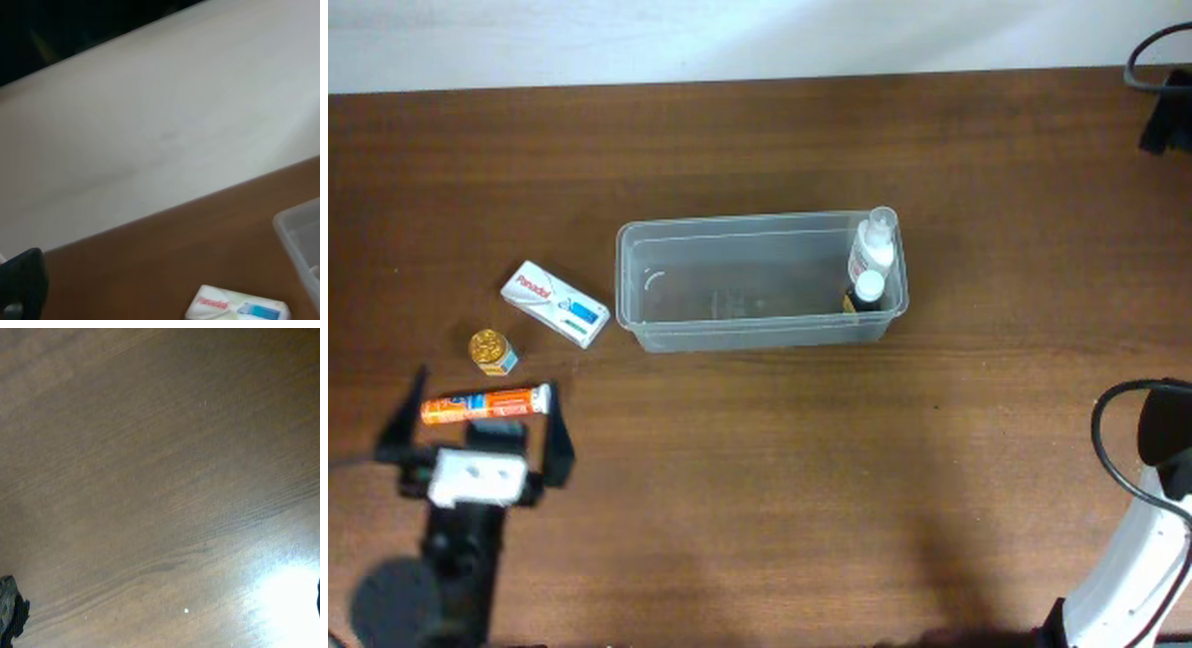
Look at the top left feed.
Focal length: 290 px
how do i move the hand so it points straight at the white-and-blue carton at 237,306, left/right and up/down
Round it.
right 6 centimetres, down 25 centimetres

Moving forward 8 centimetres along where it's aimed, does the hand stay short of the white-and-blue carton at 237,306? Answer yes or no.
yes

